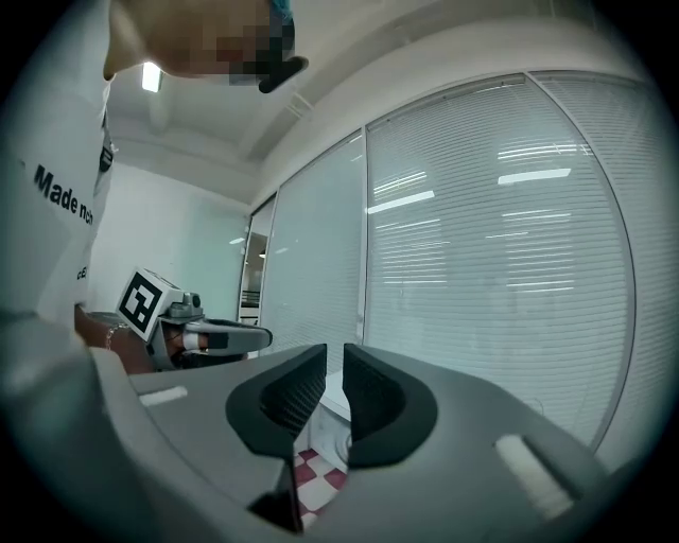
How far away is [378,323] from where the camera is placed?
73.5cm

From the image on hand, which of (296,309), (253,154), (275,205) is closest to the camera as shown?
(296,309)

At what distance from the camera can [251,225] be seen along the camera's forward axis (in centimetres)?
246.5

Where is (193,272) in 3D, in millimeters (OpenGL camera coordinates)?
(-2127, -39, -1842)

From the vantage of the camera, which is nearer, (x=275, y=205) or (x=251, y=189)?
(x=275, y=205)

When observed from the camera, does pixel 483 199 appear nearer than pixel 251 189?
Yes

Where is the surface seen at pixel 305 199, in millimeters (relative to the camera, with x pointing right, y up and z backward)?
(-317, 622, -1349)

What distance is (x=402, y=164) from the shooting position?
0.771 meters

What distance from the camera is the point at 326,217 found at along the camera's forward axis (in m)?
1.102

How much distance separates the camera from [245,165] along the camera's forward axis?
2.493 metres

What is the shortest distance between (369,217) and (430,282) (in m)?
0.475

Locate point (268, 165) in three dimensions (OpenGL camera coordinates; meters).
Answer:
(-1.226, 1.777, -2.337)

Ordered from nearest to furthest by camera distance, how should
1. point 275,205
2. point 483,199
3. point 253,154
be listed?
point 483,199 → point 275,205 → point 253,154

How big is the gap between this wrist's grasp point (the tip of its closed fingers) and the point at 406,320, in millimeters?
644

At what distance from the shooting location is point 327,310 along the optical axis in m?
0.940

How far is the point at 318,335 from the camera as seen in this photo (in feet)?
3.148

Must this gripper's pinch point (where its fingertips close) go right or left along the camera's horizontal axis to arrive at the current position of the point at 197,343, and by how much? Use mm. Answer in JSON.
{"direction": "left", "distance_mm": 144}

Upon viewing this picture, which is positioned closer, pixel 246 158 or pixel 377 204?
pixel 377 204

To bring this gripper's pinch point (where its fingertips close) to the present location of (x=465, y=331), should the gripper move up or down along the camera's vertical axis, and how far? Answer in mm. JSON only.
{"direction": "down", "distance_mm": 181}

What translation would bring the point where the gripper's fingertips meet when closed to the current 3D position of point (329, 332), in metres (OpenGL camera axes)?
(-0.058, -0.321, -0.800)

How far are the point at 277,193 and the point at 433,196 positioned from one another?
1774 millimetres

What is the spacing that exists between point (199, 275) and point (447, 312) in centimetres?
283.4

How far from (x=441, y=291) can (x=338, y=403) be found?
543 mm

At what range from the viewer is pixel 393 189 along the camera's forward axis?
796 millimetres

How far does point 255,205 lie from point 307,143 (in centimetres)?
136.4

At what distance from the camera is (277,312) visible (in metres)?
1.328

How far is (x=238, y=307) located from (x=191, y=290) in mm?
762
